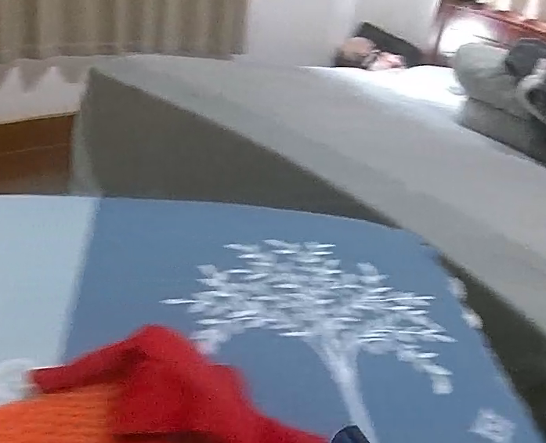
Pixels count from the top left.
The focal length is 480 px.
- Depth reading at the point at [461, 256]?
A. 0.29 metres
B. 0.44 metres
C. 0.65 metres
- C.
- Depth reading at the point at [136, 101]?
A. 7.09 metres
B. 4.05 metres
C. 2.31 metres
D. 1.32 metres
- D.
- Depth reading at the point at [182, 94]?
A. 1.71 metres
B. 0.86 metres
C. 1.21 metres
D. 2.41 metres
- C.
